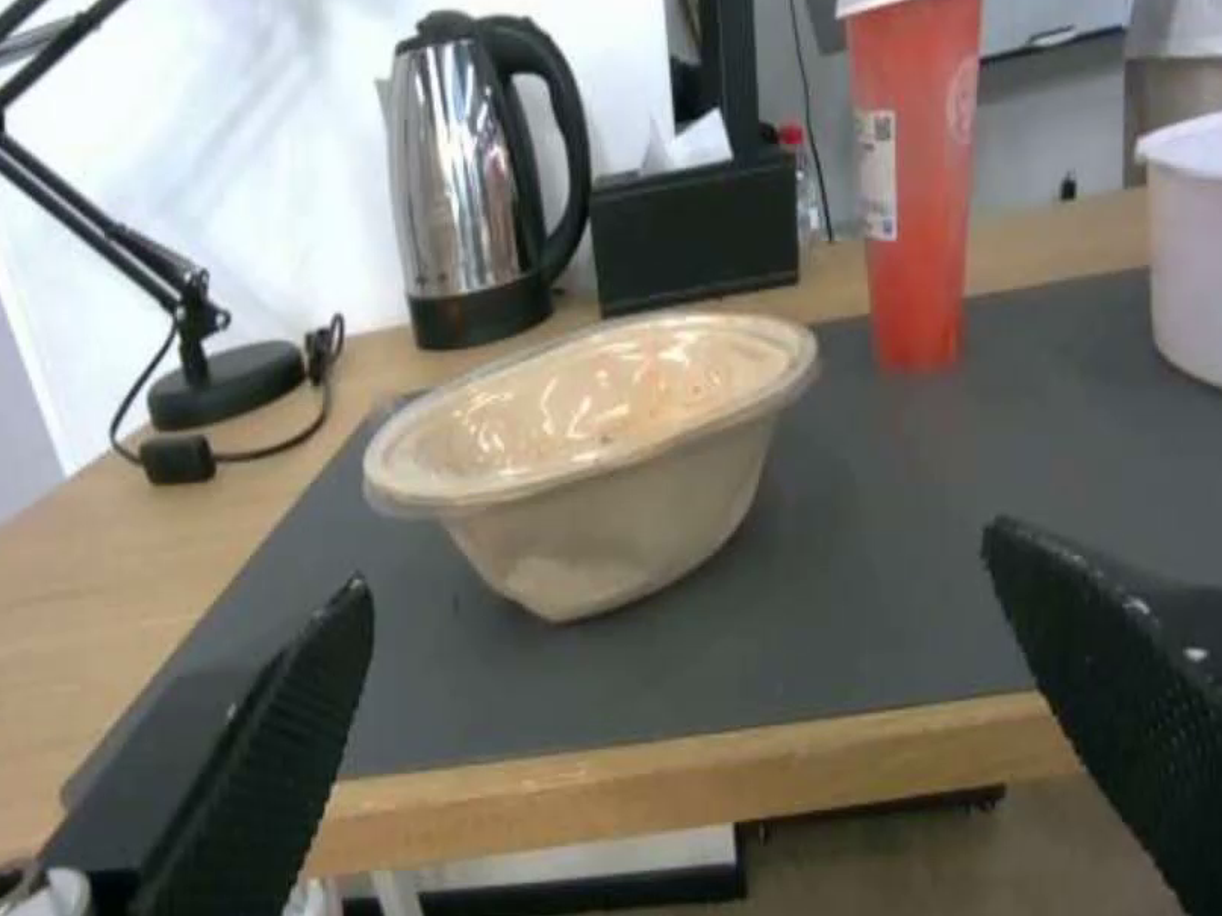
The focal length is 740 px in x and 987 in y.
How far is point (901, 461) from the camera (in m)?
0.379
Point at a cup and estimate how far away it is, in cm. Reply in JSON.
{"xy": [909, 5], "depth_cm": 40.6}
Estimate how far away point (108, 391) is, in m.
0.931
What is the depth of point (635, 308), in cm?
72.9
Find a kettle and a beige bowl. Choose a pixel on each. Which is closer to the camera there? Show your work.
Kettle: pixel (485, 258), depth ≈ 71.4 cm
Beige bowl: pixel (591, 500), depth ≈ 25.2 cm
Comparison: 25.2 < 71.4
Closer: beige bowl
